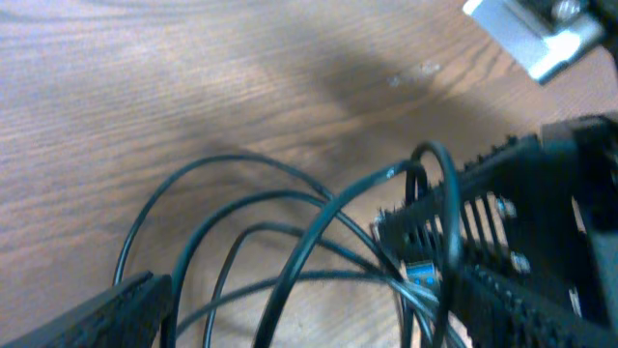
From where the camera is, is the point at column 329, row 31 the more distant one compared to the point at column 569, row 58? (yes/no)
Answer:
yes
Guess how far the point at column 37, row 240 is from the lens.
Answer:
Approximately 0.216 m.
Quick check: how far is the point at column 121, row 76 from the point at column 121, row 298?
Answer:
approx 0.269 m
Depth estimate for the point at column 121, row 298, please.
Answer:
0.074 m from the camera.
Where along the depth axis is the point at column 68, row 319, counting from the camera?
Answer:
I'd say 0.062 m.
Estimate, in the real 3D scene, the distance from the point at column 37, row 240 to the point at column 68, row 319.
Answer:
Around 0.209 m, point to point.
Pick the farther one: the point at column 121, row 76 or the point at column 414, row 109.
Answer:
The point at column 414, row 109, by depth.
